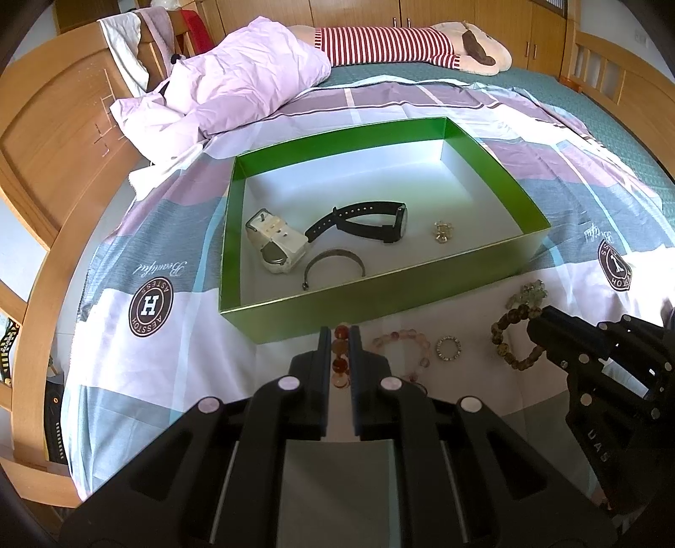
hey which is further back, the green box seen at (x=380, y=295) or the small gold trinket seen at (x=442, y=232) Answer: the small gold trinket
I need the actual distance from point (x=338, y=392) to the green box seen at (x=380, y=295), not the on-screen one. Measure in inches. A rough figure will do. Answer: 3 inches
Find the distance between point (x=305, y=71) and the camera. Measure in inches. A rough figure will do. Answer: 20 inches
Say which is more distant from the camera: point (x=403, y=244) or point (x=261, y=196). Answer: point (x=261, y=196)
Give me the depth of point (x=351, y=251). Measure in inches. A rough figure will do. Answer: 10 inches
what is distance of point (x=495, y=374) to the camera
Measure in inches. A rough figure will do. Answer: 7 inches
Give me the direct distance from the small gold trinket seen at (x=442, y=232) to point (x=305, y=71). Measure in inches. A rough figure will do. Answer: 21 inches
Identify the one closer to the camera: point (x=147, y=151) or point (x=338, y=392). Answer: point (x=338, y=392)
